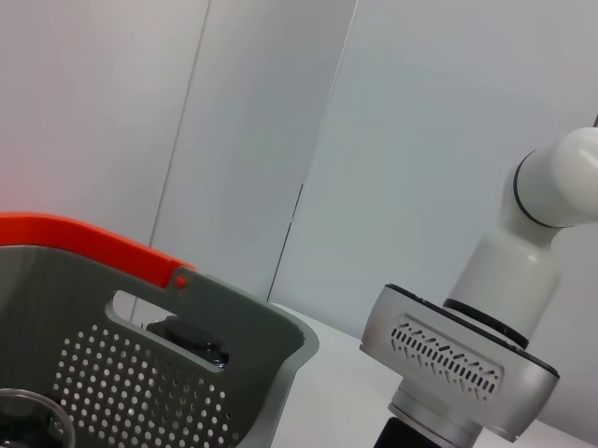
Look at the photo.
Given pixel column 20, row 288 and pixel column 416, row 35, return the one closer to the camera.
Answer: pixel column 20, row 288
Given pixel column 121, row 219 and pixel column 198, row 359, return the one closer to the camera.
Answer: pixel column 198, row 359
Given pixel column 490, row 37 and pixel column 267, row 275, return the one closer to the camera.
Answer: pixel column 490, row 37
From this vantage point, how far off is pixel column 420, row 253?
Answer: 875 millimetres
